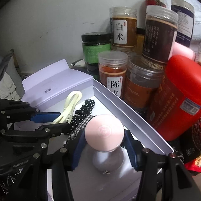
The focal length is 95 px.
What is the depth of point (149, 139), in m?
0.142
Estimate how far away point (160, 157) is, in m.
0.066
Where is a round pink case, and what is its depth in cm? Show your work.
Pixel: (104, 133)
Edges: (84, 132), (124, 132)
Apparent size = 124 - 84 = 40 px
True size ≈ 4.9 cm
Depth = focal length × true size / apparent size = 95 × 4.9 / 40 = 11.6 cm
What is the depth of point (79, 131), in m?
0.112
